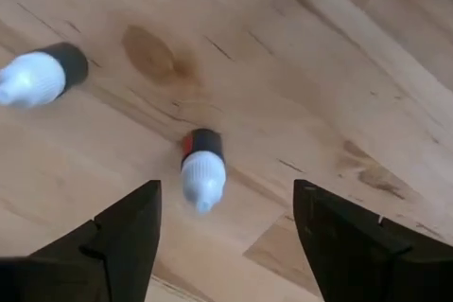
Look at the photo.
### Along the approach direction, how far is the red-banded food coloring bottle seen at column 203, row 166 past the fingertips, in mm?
10 mm

